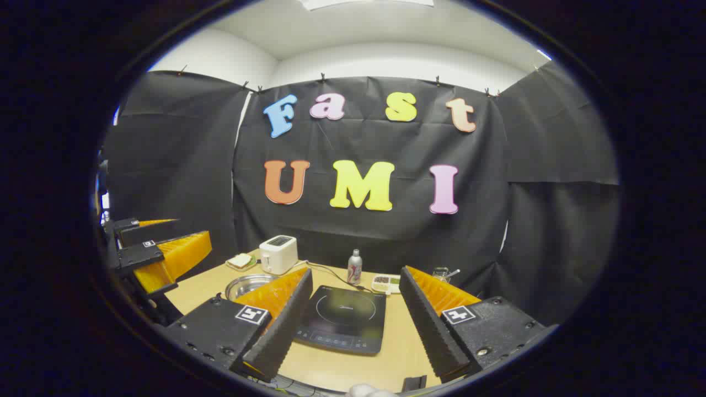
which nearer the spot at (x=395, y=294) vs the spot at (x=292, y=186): The spot at (x=395, y=294).
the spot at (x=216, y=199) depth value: 94.9 centimetres.
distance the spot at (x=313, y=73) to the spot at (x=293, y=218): 135.1 centimetres.
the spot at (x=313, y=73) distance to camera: 107.5 centimetres.
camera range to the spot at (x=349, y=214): 100.5 centimetres.
